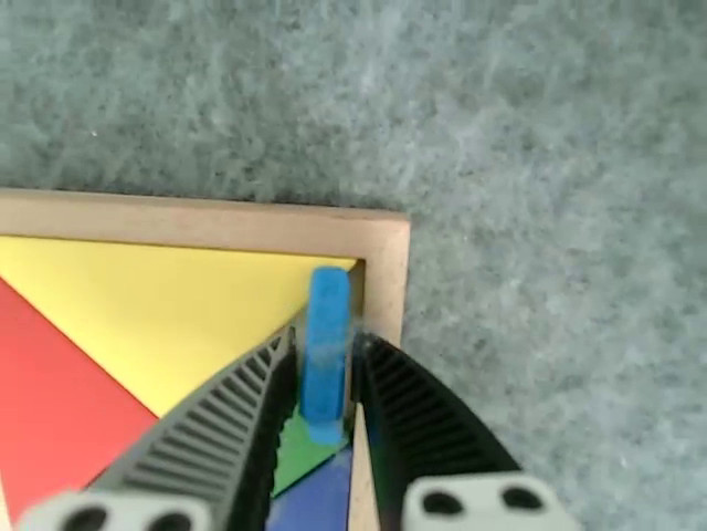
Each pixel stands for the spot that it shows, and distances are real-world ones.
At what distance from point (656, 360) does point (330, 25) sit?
12.4cm

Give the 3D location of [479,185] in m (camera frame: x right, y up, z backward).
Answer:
(0.033, 0.021, -0.127)

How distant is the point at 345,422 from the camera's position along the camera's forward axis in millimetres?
137

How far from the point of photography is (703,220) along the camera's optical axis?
12.9 cm

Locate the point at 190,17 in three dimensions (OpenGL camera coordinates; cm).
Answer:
(-4.0, 6.3, -12.6)

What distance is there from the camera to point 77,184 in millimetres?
136

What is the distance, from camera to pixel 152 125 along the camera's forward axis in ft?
0.433

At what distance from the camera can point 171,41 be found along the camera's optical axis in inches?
5.00

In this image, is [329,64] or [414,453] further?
[329,64]

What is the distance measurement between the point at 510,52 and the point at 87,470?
6.40 inches

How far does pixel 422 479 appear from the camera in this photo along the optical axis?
8.1 cm

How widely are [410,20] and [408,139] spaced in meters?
0.028

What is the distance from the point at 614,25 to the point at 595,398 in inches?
3.85

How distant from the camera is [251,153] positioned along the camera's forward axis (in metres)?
0.132

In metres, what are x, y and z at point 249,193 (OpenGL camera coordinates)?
(-0.028, 0.021, -0.136)

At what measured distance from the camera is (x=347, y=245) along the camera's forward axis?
12.2cm

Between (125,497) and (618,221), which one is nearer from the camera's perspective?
(125,497)

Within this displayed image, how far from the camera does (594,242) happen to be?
5.11 inches

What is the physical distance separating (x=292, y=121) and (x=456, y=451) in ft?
0.289

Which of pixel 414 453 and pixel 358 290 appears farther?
pixel 358 290

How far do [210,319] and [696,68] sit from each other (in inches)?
5.31
